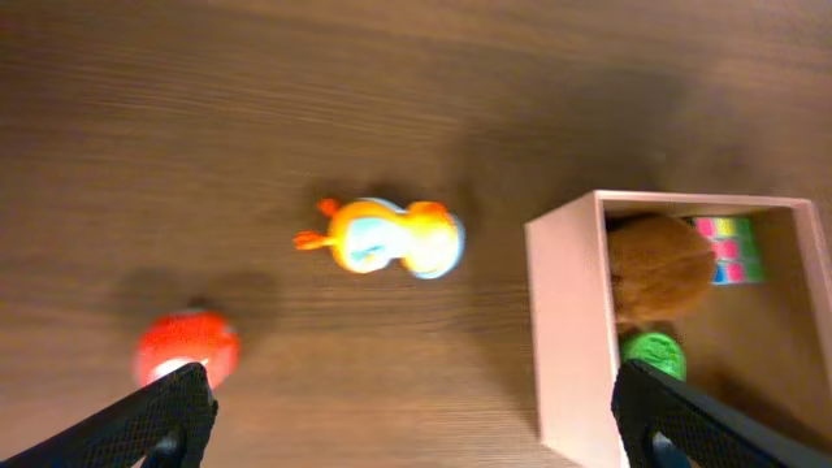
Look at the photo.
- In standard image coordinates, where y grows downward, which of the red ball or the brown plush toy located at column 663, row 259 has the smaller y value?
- The brown plush toy.
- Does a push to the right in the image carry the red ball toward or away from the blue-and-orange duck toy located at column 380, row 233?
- Toward.
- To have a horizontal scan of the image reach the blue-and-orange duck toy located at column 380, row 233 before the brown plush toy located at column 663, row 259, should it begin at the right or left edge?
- Left.
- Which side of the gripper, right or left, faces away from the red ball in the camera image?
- Right.
